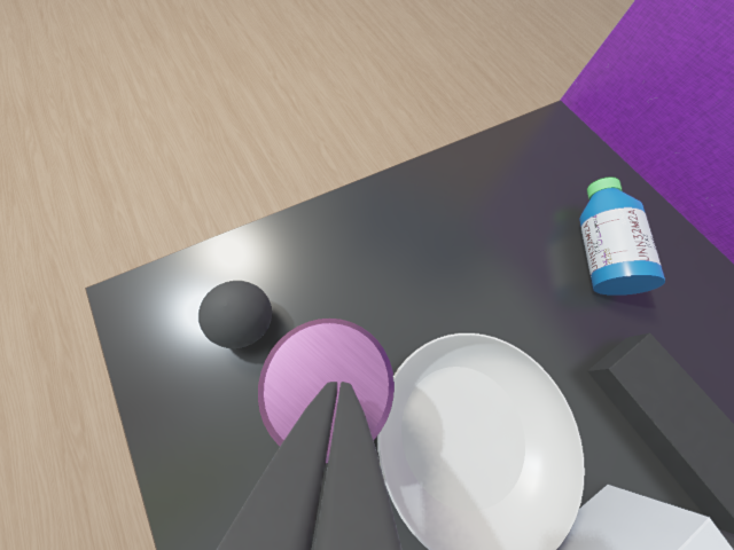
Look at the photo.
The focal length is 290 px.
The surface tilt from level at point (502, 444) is 0°.
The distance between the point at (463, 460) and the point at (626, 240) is 0.260 metres.
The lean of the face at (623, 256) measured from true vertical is 48°.
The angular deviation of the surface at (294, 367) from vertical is 90°.
